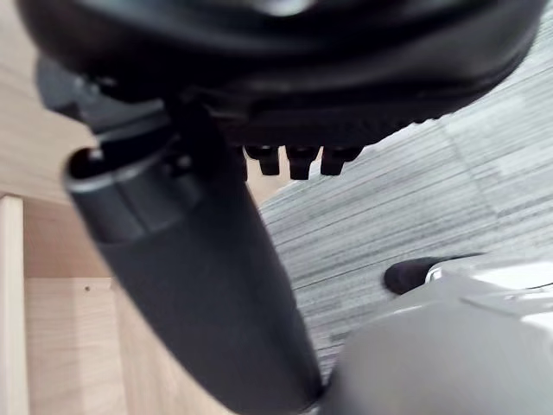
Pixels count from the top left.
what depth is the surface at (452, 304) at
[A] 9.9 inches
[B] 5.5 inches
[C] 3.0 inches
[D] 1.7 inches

B

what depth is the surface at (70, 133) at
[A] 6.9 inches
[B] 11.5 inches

B

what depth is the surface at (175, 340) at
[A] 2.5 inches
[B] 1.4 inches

A

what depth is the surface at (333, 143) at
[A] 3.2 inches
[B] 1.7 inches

A

